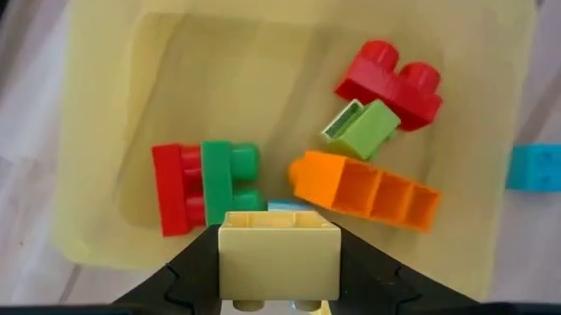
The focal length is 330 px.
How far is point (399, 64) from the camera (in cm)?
24.2
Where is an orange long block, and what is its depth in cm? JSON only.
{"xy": [339, 183], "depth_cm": 18.8}
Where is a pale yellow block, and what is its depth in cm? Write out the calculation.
Pixel: (279, 246)
Edges: (219, 256), (339, 256)
Size in pixels = 339 - 219 = 120 px
Real size ≈ 3.2 cm
Distance from the camera = focal length × real size / size in pixels = 330 × 3.2 / 120 = 8.8 cm
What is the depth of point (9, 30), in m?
0.258
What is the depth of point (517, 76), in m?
0.238
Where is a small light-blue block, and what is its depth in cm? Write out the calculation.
Pixel: (535, 163)
Edges: (533, 144), (533, 191)
Size in pixels = 191 - 144 = 47 px
Real size ≈ 3.3 cm
Distance from the camera = focal length × real size / size in pixels = 330 × 3.3 / 47 = 23.2 cm
